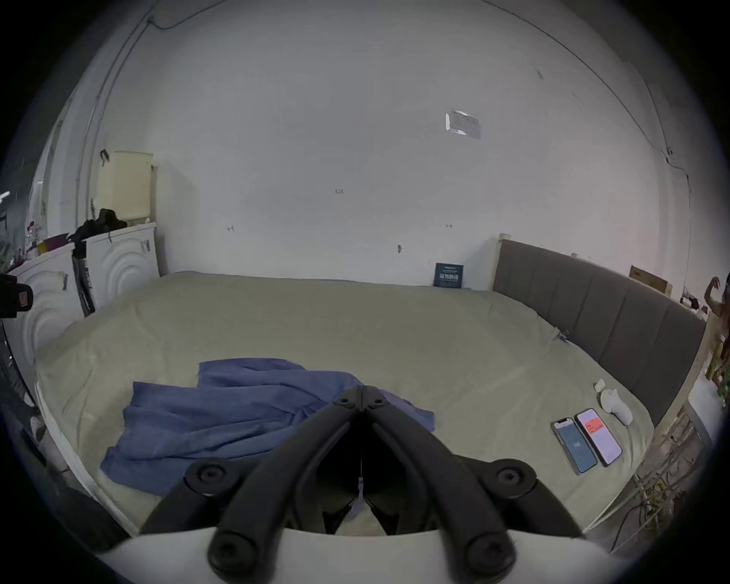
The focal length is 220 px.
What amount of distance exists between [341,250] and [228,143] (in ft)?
3.161

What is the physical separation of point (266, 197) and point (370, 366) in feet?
3.423

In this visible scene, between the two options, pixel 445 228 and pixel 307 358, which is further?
pixel 445 228

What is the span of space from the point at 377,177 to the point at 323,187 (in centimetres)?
28.6

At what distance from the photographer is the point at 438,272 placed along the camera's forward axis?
1.200m

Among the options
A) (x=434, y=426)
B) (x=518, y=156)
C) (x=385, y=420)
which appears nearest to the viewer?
(x=385, y=420)

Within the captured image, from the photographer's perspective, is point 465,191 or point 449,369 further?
point 465,191

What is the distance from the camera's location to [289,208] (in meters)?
1.062

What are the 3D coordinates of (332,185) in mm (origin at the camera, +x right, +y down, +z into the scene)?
(-169, -556, 1032)

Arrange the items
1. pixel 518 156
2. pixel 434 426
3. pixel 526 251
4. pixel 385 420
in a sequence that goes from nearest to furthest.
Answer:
pixel 385 420, pixel 434 426, pixel 526 251, pixel 518 156

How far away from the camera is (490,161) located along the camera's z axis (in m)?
0.987

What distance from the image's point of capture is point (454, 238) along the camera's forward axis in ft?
3.748

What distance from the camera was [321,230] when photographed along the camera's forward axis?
110.9 cm

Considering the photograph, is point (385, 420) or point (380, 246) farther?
point (380, 246)

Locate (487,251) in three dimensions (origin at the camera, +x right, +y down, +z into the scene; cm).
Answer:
(74.6, -25.0, 116.7)

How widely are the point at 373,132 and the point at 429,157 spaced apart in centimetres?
32.9

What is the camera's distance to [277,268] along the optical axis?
1164mm

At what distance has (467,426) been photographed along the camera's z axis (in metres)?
0.318

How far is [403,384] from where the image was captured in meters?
0.429

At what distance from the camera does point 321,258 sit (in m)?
1.156

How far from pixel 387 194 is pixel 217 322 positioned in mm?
969

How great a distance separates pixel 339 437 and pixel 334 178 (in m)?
1.160

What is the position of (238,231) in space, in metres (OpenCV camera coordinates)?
(-0.737, -0.355, 1.085)
